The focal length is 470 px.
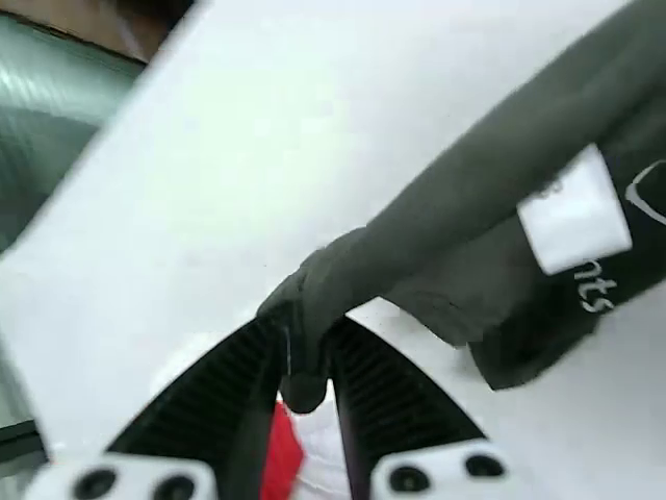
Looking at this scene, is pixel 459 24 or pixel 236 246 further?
pixel 236 246

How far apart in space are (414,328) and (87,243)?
355 mm

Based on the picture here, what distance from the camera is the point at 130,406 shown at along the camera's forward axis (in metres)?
0.452

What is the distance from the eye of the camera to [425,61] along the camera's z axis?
32.1cm

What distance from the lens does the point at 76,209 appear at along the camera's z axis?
0.497m

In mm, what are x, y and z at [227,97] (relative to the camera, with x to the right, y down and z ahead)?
(-90, -131, 403)

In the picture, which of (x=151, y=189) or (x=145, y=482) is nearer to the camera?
(x=145, y=482)

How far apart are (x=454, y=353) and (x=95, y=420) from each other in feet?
1.223

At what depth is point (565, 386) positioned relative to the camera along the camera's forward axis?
282 millimetres

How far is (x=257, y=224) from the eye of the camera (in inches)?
15.25

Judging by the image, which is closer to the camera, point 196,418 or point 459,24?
point 196,418

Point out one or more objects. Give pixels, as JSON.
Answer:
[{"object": "black shirt", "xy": [467, 198]}]

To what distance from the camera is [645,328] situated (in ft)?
0.869

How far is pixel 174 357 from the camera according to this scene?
1.402 ft

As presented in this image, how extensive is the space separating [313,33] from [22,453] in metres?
0.520

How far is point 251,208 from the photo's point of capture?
1.281ft

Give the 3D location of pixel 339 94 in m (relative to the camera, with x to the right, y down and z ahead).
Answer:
(0.005, -0.117, 0.352)

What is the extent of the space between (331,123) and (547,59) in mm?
150
